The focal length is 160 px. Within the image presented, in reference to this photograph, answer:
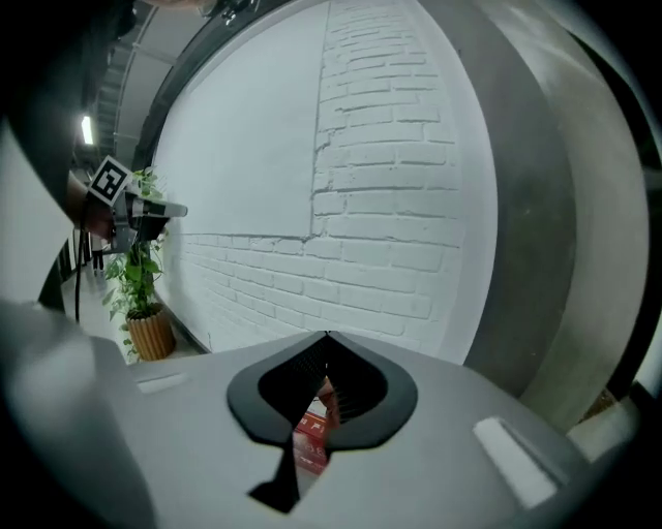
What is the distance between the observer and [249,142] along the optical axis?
1.526 feet

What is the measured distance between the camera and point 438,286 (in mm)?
327

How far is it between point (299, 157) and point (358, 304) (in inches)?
17.89

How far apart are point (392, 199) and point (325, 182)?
18.2cm

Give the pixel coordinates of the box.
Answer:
[309,428]

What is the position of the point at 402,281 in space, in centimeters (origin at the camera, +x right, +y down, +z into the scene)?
(17.2, 4.9, 35.8)

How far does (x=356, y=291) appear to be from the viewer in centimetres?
40.8

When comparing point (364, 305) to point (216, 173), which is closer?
point (364, 305)

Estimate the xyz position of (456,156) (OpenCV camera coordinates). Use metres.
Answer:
(0.288, -0.243, 0.262)

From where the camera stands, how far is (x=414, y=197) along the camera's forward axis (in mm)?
320

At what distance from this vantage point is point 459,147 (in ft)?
0.831

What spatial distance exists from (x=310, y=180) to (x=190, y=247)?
885mm

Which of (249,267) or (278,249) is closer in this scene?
(278,249)

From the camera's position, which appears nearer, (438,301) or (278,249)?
(438,301)

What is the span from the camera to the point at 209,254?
0.669 m

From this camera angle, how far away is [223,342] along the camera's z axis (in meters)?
0.745

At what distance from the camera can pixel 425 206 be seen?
1.029ft

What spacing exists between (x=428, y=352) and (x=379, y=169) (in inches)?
19.63
